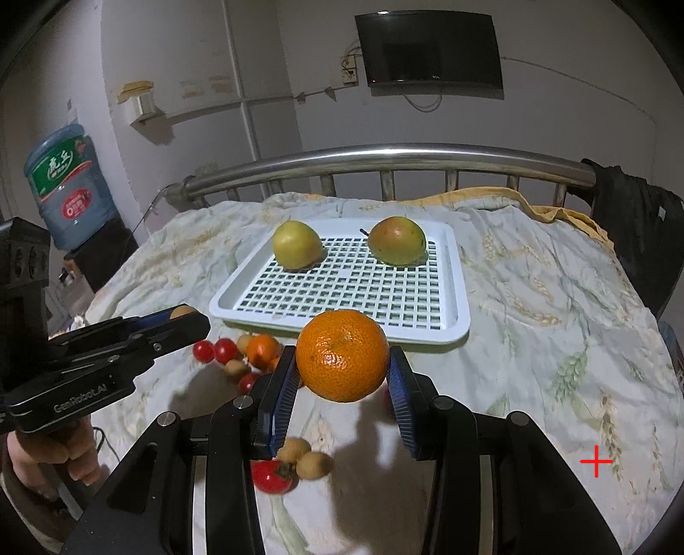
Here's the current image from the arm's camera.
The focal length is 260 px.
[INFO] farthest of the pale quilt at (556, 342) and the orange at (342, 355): The pale quilt.
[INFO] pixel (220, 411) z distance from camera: 7.1 cm.
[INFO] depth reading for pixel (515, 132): 106.4 cm.
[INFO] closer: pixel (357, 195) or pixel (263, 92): Pixel (263, 92).
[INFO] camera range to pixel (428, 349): 26.3 cm.
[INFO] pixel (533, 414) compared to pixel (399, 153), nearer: Pixel (533, 414).
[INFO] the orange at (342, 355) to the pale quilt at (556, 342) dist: 28.2 cm.
